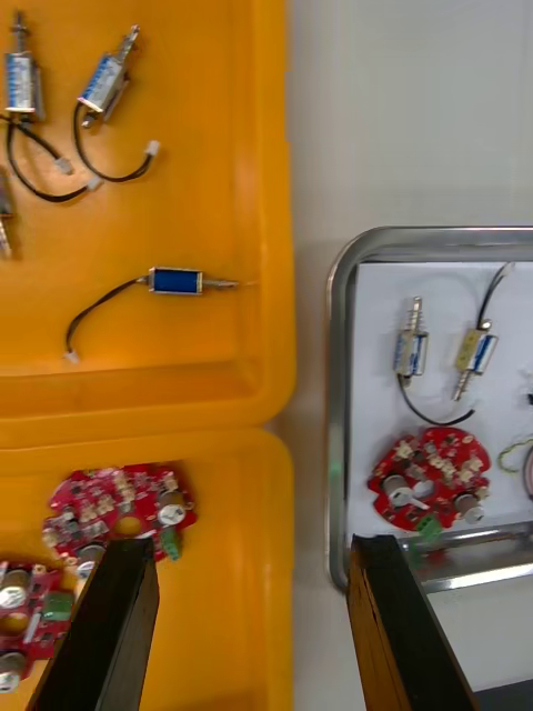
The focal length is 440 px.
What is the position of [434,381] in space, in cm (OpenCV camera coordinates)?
(13.0, 2.7, 31.6)

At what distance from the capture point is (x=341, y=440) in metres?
0.28

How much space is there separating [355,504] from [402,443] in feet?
0.20

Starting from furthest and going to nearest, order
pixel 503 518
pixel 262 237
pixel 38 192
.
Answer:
1. pixel 503 518
2. pixel 38 192
3. pixel 262 237

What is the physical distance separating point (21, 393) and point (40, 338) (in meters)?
0.04

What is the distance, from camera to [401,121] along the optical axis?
11.08 inches

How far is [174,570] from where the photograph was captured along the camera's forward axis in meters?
0.31

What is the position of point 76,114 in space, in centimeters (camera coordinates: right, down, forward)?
(-10.0, -12.8, 24.1)

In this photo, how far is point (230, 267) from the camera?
0.910 ft

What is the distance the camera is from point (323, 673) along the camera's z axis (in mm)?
351

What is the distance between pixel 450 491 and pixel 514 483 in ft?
0.21

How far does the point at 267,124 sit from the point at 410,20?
15.4 cm

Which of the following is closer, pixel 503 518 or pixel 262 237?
pixel 262 237

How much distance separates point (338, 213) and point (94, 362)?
18.2 cm

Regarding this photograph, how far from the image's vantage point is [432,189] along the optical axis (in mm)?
293

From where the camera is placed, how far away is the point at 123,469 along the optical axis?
27.2 centimetres

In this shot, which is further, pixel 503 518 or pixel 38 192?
pixel 503 518

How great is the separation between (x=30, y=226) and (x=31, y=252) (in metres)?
0.01

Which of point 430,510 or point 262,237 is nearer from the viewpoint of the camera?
point 262,237

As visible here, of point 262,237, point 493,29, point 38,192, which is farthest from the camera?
point 493,29

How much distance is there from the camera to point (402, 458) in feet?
1.02

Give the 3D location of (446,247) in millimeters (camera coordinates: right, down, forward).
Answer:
(119, -61, 271)

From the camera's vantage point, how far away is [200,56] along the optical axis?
252 mm
